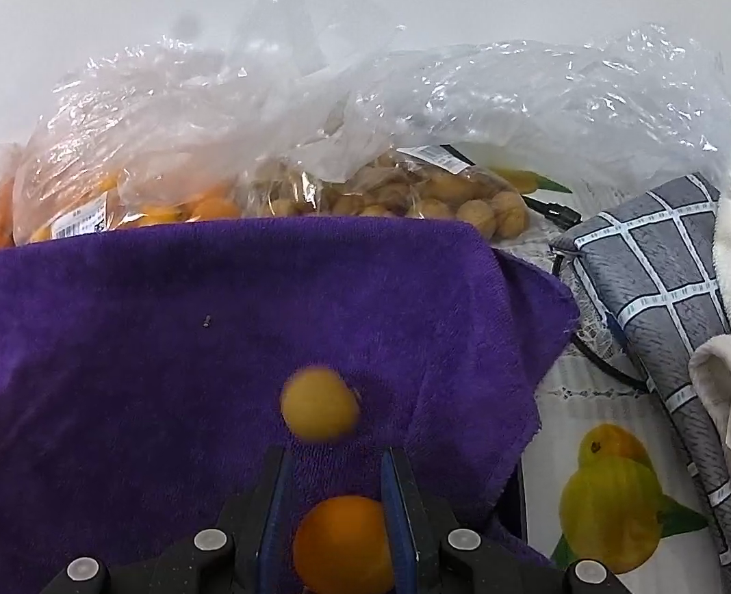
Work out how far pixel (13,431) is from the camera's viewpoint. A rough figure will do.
About 6 inches.
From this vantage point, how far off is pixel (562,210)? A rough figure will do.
About 9 inches.
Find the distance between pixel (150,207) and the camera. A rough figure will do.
About 9 inches.
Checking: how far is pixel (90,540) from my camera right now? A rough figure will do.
About 5 inches.
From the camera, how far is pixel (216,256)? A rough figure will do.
About 8 inches.
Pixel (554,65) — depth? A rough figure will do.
About 6 inches.
